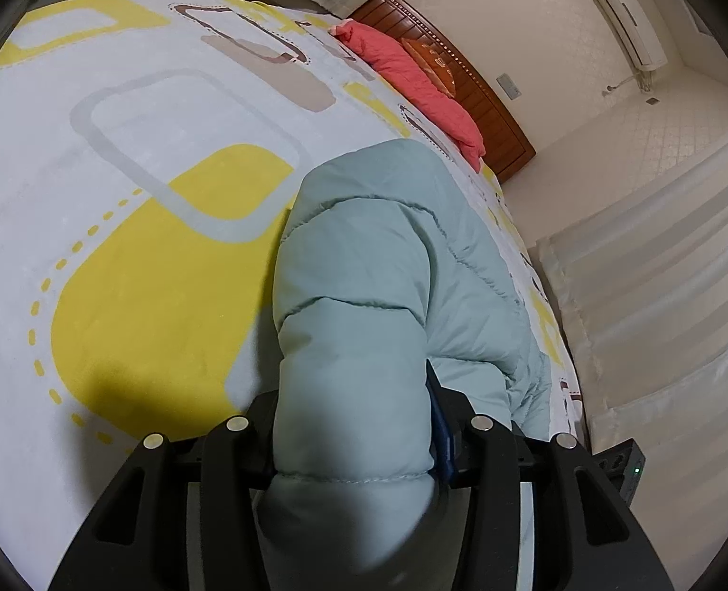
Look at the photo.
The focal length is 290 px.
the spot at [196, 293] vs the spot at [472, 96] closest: The spot at [196, 293].
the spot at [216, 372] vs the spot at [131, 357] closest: The spot at [131, 357].
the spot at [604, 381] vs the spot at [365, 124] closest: The spot at [365, 124].
